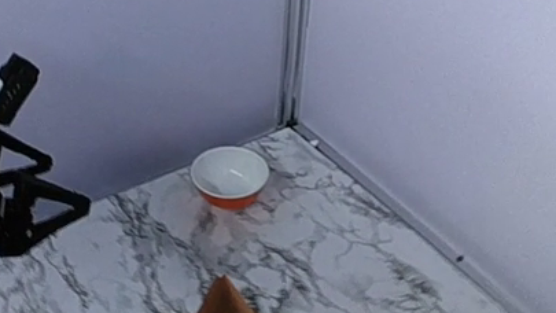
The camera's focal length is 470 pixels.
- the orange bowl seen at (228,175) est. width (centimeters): 11
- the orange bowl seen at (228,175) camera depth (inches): 30
